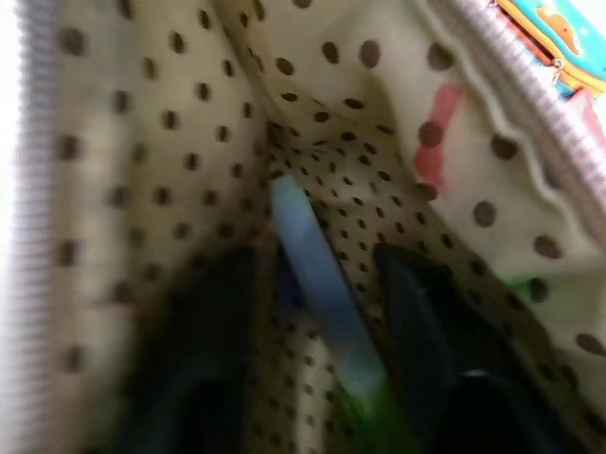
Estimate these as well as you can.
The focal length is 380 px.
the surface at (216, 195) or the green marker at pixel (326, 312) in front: the surface at (216, 195)
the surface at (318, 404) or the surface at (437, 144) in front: the surface at (437, 144)
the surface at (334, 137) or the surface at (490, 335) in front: the surface at (490, 335)
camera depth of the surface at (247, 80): 9.1 cm
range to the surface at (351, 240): 11.0 cm
